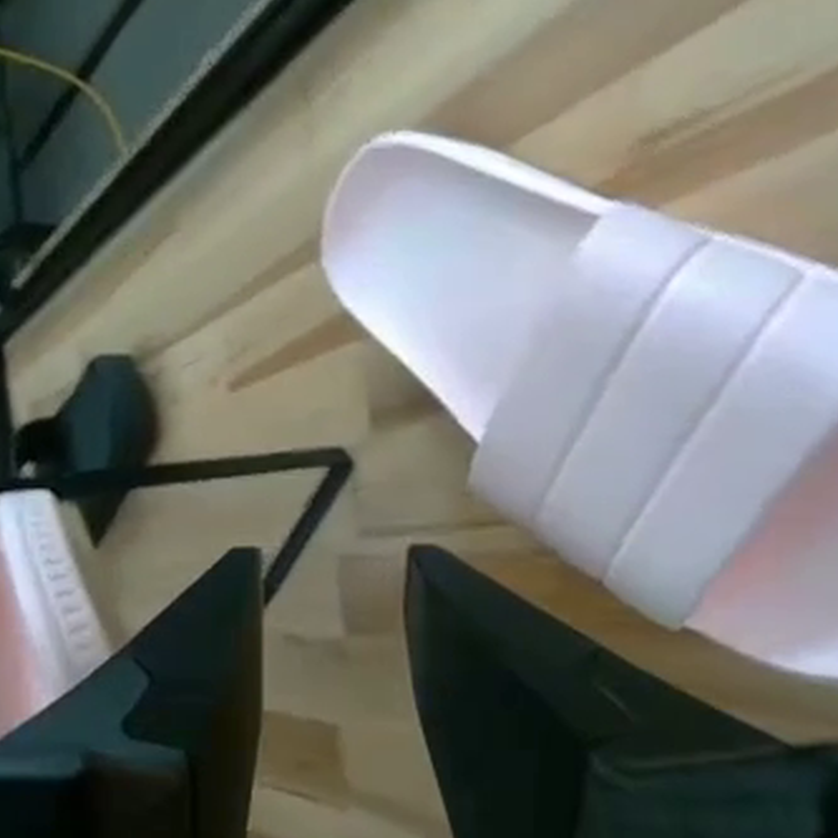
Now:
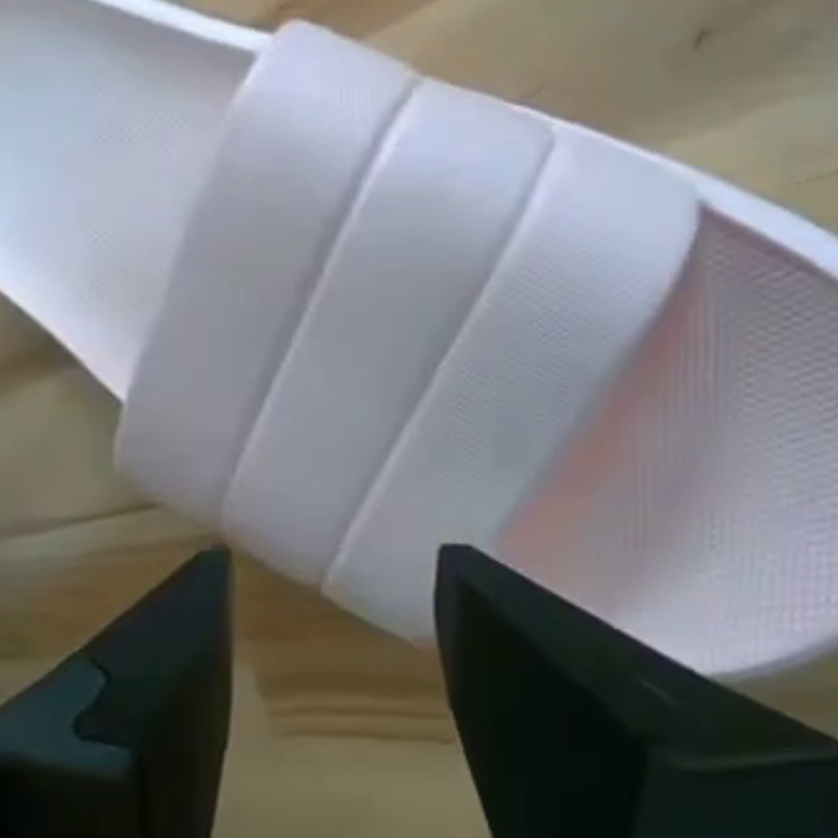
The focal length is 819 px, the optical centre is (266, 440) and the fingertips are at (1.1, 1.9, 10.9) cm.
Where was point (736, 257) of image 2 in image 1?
out of view
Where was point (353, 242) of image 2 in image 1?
[642, 346]
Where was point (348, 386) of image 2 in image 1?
[630, 443]
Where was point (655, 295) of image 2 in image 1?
out of view
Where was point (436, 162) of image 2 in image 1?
[705, 296]
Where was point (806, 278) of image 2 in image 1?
out of view
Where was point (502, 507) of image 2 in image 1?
[733, 536]
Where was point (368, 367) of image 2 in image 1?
[644, 430]
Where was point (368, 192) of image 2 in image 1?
[657, 314]
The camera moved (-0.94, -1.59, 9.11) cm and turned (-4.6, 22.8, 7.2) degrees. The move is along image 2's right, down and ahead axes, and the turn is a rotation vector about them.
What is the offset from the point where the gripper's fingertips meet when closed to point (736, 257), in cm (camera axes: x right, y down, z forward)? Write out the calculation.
Same point in image 1: out of view, so can't triangulate
Estimated depth ≈ 13.1 cm
Right of the camera = (x − centre x) × depth / focal length = (736 − 266) × 13.1 / 819 = 7.5 cm
Down from the camera = (y − centre y) × depth / focal length = (257 − 440) × 13.1 / 819 = -2.9 cm
Offset = (right, down, depth) − fingertips = (7.5, -2.9, 13.1) − (1.1, 1.9, 10.9) = (6.4, -4.8, 2.2) cm
Between the fingers? no
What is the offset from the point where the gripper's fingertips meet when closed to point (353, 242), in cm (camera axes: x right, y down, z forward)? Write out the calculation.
Same point in image 1: (642, 346)
Lens distortion: small
Corrected for the turn = (642, 346) rotated by (4.6, -22.8, -7.2) degrees = (278, 266)
Shift in x = 278 − 353 = -75 px
Pixels from centre = 278 − 266 = 12 px
Depth = (focal length × move right − pixels from centre × move ahead) / shift = (819 × (-0.94) − 12 × 9.11) / (-75) = (-769.86 − 109.32) / (-75) = -879.18 / (-75) = 11.7 cm
Right of the camera = (x − centre x) × depth / focal length = (353 − 266) × 11.7 / 819 = 1.2 cm
Down from the camera = (y − centre y) × depth / focal length = (242 − 440) × 11.7 / 819 = -2.8 cm
Offset = (right, down, depth) − fingertips = (1.2, -2.8, 11.7) − (1.1, 1.9, 10.9) = (0.1, -4.7, 0.8) cm
Between the fingers? no
